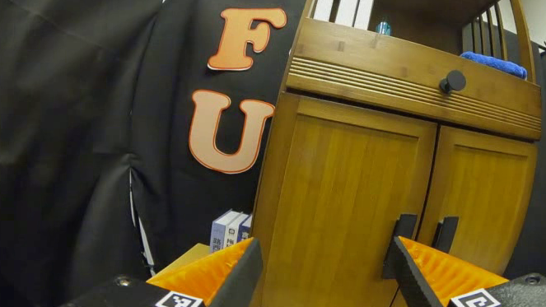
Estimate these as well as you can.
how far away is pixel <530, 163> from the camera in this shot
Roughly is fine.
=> Depth: 375 mm.
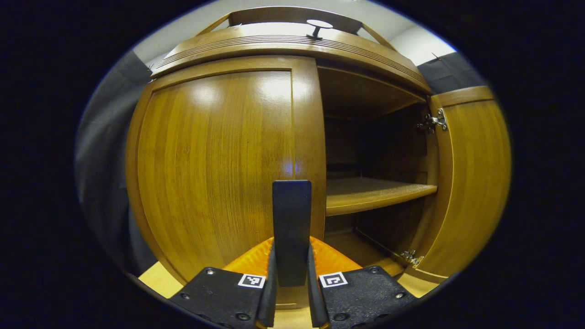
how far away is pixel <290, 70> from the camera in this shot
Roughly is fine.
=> Depth: 147 mm.
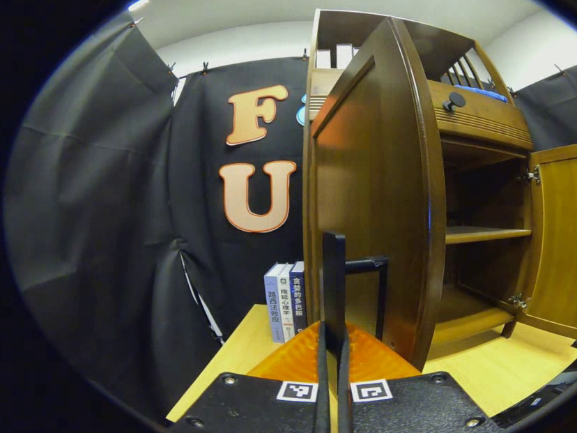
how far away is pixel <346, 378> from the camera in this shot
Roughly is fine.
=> Depth: 66 mm.
